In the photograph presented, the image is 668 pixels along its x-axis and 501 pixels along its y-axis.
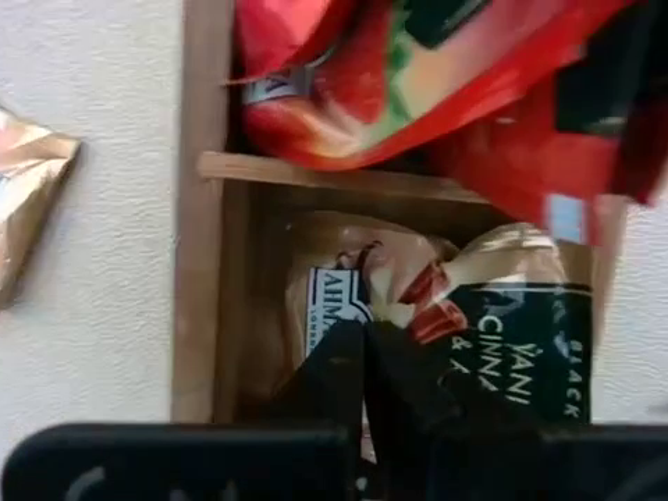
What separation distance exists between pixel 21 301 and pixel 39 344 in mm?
13

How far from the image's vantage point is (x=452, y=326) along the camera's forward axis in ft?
0.373

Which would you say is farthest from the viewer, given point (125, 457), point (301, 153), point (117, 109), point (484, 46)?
point (117, 109)

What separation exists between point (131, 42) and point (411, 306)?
0.099 metres

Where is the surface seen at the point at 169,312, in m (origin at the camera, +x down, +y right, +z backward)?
(0.017, -0.047, -0.125)

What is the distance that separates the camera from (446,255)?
0.118m

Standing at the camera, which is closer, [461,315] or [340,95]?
[340,95]

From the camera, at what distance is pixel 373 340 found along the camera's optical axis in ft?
0.286

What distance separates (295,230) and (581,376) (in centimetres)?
8.1

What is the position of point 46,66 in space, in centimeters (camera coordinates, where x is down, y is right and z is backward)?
(-4.8, -7.4, -11.3)

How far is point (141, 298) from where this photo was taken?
124 millimetres

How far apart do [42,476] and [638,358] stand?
14.8 centimetres

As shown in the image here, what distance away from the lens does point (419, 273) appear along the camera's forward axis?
11.7 centimetres

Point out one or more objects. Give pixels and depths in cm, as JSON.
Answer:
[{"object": "black-printed sachet", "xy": [512, 365], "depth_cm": 11.2}]

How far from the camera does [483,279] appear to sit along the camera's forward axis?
0.370 feet

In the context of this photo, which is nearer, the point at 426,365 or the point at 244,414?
the point at 426,365

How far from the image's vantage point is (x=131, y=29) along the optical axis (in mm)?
112

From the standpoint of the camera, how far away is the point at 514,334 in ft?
0.367
